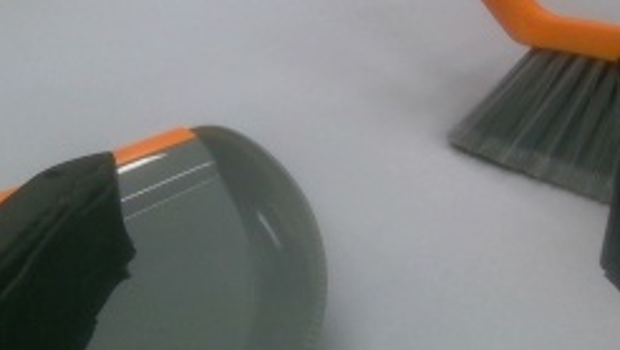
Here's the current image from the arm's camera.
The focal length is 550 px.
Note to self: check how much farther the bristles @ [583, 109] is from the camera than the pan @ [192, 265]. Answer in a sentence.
Measured from the camera, the bristles @ [583, 109] sit behind the pan @ [192, 265] by 52 mm.
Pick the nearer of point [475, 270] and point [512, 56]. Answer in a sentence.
Of point [475, 270] and point [512, 56], the lower depth value goes to point [475, 270].
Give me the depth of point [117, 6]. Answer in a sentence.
The distance between the camera and point [117, 6] comes out to 355 mm.
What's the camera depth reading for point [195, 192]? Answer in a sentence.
The distance from the camera to point [195, 192] is 228 mm.
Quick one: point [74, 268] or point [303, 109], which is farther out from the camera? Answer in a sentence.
Of point [303, 109] and point [74, 268], the camera is farther from point [303, 109].
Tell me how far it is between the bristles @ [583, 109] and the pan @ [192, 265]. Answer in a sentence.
The straight-line distance between the bristles @ [583, 109] and the pan @ [192, 265] is 191 mm.
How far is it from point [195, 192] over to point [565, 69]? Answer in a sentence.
Measured in 3D, the distance from point [195, 192] to point [565, 69] is 182 mm.
